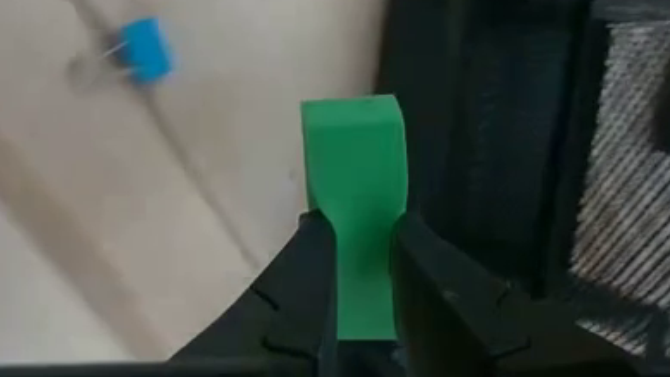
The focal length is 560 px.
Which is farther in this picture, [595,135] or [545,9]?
[595,135]

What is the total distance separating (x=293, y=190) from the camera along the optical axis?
180 mm

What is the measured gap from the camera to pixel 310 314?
0.068m

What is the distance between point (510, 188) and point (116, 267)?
5.23 inches

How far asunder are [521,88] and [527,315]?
0.153 meters

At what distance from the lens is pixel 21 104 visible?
13.9 centimetres

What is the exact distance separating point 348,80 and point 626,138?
13.4cm

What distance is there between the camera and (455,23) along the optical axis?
154 mm

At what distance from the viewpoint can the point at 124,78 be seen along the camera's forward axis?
5.88 inches

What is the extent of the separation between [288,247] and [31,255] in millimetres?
94

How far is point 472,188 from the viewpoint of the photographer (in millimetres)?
210

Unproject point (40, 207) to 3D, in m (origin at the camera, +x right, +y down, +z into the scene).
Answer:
(-0.078, 0.005, 0.146)

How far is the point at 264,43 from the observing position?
0.545 ft

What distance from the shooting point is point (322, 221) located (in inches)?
3.94

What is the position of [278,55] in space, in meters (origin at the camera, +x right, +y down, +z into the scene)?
(-0.017, -0.041, 0.169)

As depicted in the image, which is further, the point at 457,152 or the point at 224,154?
the point at 457,152

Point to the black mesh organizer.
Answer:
(600,95)

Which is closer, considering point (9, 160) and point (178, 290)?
point (9, 160)
